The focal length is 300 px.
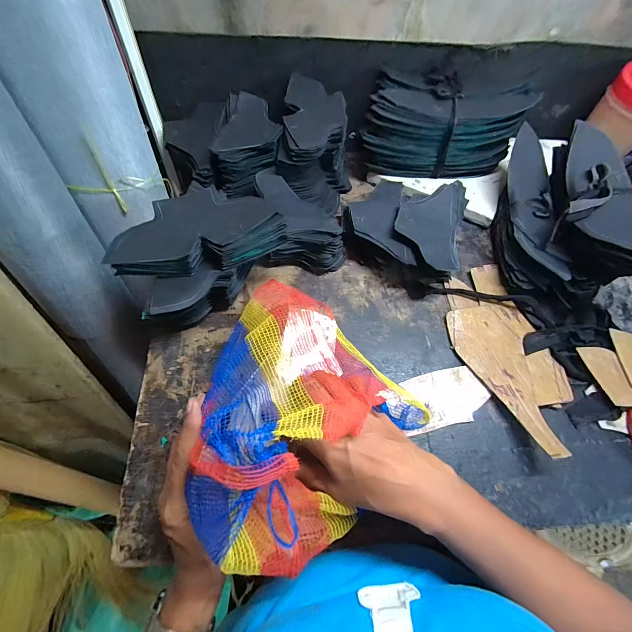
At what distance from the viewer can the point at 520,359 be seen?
0.397 metres

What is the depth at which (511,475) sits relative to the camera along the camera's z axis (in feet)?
1.114

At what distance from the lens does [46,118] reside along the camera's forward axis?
33.6 centimetres

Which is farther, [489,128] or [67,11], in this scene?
[489,128]

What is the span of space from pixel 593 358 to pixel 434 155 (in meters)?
0.370

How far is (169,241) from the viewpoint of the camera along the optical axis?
1.130 ft

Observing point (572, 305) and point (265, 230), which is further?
point (572, 305)

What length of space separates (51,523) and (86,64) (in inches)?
29.58

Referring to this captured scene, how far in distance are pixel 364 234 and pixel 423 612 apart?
38.2cm

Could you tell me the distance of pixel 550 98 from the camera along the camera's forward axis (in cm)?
57.5

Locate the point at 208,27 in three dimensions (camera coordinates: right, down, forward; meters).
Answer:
(-0.162, -0.437, 0.470)

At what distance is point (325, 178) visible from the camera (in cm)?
50.8

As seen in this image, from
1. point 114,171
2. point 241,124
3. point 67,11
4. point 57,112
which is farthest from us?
point 241,124

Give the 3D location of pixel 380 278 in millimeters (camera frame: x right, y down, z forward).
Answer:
(97, -56, 461)

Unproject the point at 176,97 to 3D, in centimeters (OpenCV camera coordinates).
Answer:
(-25.0, -39.3, 55.4)

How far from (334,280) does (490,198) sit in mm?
312

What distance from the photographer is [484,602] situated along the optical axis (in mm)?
211

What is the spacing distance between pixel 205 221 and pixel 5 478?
0.435 meters

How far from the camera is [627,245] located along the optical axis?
1.117ft

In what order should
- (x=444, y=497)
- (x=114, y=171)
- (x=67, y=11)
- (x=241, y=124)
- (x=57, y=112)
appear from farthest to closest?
(x=241, y=124), (x=114, y=171), (x=57, y=112), (x=67, y=11), (x=444, y=497)

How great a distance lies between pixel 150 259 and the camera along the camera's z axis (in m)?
0.332

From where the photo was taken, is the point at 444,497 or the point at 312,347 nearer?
the point at 444,497

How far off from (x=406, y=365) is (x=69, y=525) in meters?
0.715
